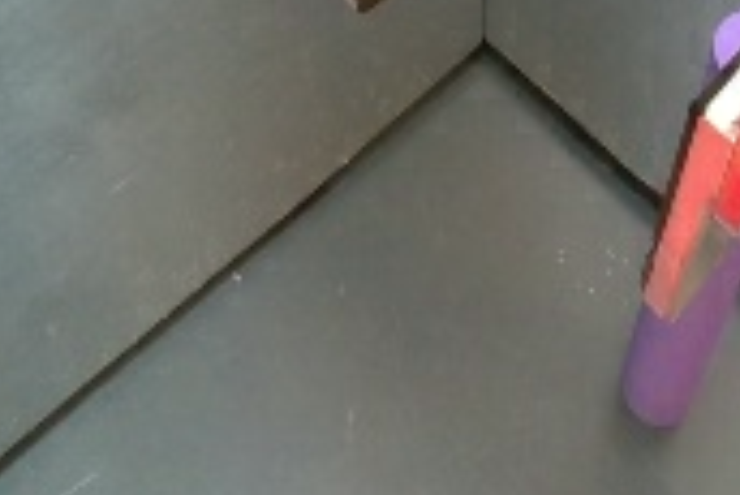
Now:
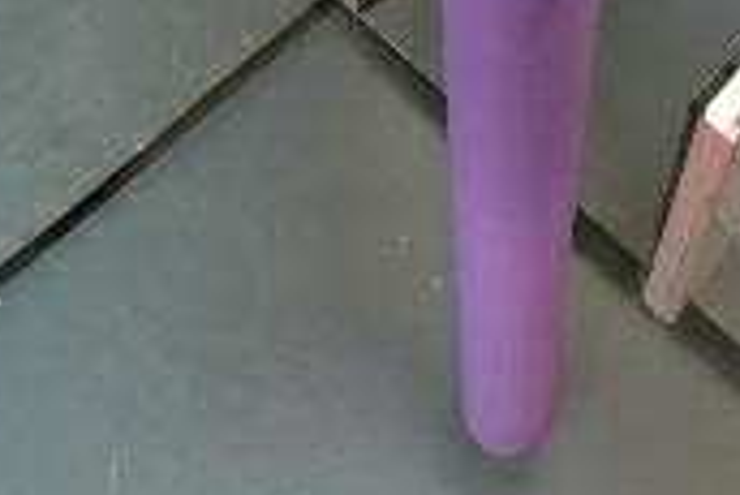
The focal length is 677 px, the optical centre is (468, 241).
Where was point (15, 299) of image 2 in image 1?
[251, 278]
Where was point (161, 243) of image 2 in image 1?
[365, 241]
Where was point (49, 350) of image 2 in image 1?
[285, 321]
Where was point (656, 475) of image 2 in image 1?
out of view
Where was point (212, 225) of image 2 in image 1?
[406, 230]
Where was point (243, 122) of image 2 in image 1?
[421, 146]
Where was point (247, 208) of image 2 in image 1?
[433, 218]
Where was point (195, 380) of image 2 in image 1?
[407, 353]
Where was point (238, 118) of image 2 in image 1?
[417, 142]
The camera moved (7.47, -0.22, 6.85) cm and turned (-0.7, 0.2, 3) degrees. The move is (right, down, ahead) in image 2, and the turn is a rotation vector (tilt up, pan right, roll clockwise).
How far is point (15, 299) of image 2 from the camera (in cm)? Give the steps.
In image 1: (251, 278)
Lens distortion: small, but non-square pixels can throw off triangulation
Estimated depth ≈ 27.2 cm
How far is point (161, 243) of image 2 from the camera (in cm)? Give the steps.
In image 1: (365, 241)
Lens distortion: small
Corrected for the turn = (365, 241) rotated by (0.7, -0.2, -3) degrees = (363, 238)
Disparity in x = 363 − 161 = 202 px
Pixels from centre = 363 − 468 = -105 px
Depth = (focal length × move right − pixels from centre × move ahead) ÷ disparity = (677 × 7.47 − (-105) × 6.85) ÷ 202 = (5057.19 − (-719.25)) ÷ 202 = 5776.44 ÷ 202 = 28.6 cm
